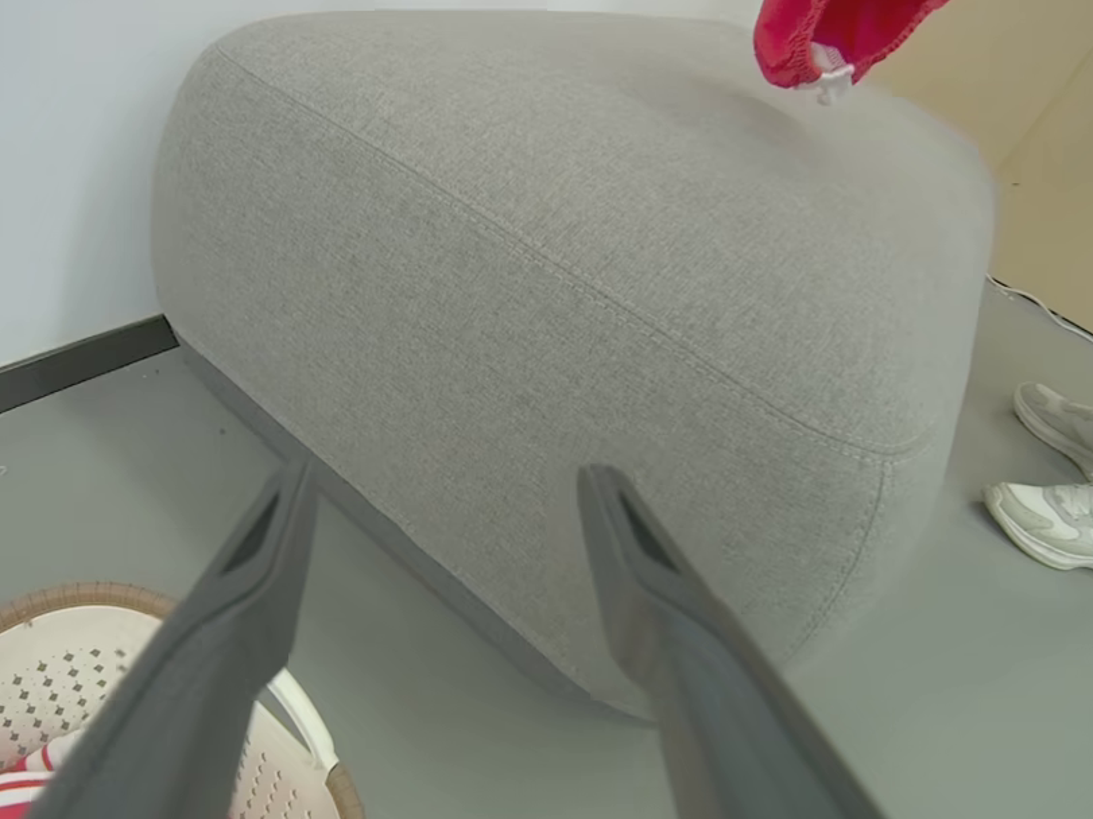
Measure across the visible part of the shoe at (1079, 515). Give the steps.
Real size ≈ 10.9 cm
Edge pixels: (1067, 568), (1088, 483)
Size in pixels = √((1088 - 1067)² + (568 - 483)²) = 88 px
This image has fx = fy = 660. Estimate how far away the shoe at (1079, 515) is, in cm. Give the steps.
Depth = focal length × real size / size in pixels = 660 × 10.9 / 88 = 81.8 cm
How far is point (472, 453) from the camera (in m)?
0.360
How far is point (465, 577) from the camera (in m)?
0.405
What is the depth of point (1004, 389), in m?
1.149
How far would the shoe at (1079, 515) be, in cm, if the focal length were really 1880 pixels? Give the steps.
Depth = focal length × real size / size in pixels = 1880 × 10.9 / 88 = 232.9 cm
